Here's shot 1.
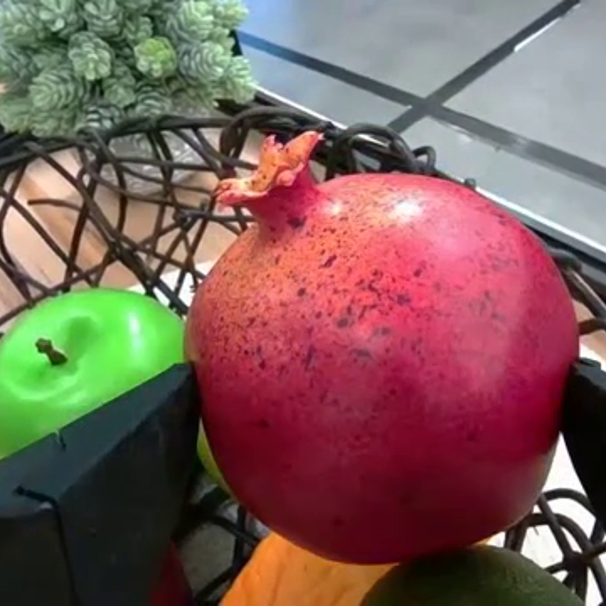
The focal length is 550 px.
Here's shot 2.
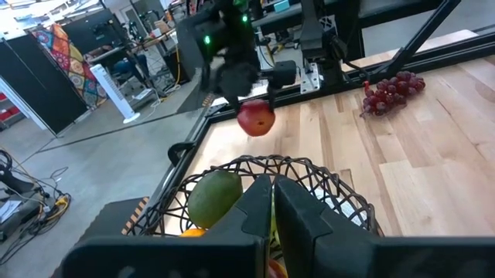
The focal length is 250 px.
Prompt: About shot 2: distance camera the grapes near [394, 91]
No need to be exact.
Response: 0.50 m

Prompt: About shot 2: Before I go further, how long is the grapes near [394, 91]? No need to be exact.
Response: 0.14 m

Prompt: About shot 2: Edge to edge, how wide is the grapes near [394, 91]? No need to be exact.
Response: 0.06 m

